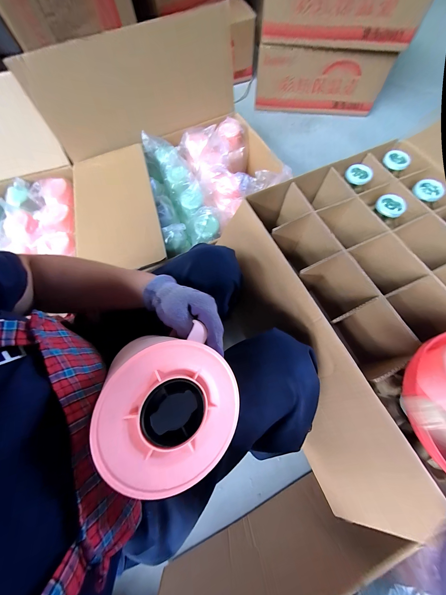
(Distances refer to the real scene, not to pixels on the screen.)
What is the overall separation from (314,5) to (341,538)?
1771 millimetres

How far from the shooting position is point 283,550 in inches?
18.13

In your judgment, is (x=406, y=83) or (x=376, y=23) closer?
(x=376, y=23)

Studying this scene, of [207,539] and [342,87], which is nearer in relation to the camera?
[207,539]

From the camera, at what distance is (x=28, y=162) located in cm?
70.8

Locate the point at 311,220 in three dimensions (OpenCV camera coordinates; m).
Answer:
(0.204, -0.177, 0.478)

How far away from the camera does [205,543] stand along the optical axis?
56.0 cm

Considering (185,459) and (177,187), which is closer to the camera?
(185,459)

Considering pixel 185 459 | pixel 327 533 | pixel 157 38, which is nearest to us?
pixel 185 459

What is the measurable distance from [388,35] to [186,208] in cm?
118.0

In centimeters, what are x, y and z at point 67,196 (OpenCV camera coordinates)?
(-49.5, -32.1, 66.6)

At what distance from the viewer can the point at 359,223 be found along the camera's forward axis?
49.0 cm

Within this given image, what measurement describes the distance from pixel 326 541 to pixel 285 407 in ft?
1.296

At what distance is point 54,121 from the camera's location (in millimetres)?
613

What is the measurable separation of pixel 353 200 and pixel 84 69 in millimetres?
708

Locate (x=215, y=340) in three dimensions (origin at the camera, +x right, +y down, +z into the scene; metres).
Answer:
(-0.009, 0.051, 0.252)

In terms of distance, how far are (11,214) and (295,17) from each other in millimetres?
1367

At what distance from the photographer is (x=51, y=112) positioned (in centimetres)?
58.9

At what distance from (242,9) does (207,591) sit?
1775 millimetres

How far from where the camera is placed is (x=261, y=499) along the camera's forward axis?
0.593 metres

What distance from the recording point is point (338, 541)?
421 millimetres

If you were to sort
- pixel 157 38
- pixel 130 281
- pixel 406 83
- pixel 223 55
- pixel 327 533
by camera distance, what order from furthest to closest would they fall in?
pixel 406 83 → pixel 223 55 → pixel 157 38 → pixel 327 533 → pixel 130 281

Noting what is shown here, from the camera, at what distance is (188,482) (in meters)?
0.186
